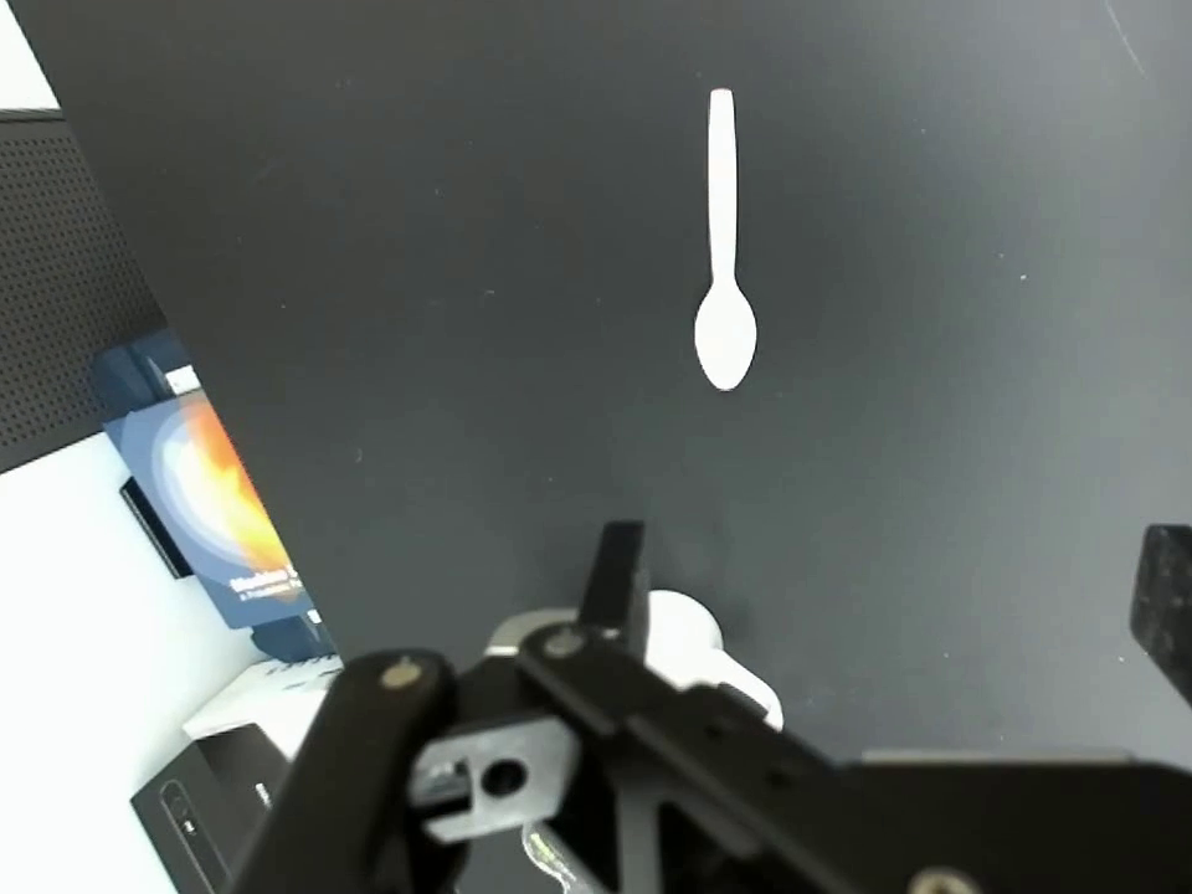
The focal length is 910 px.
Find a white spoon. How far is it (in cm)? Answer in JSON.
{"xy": [725, 320], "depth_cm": 47.7}
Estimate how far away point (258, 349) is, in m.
0.537
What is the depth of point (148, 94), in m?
0.492
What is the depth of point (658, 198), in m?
0.464
